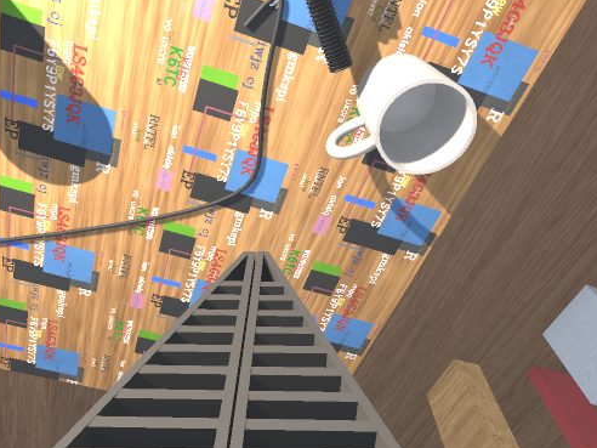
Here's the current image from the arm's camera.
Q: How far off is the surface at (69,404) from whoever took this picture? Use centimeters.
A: 204.0 centimeters, roughly.
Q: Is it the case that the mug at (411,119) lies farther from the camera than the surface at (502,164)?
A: No.
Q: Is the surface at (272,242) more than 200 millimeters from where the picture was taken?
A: Yes.
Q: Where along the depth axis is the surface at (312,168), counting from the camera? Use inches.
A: It's 16.2 inches away.
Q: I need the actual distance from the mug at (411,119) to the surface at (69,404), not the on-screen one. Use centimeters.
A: Roughly 225.3 centimeters in a straight line.
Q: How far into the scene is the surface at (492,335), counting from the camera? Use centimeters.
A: I'd say 187.4 centimeters.
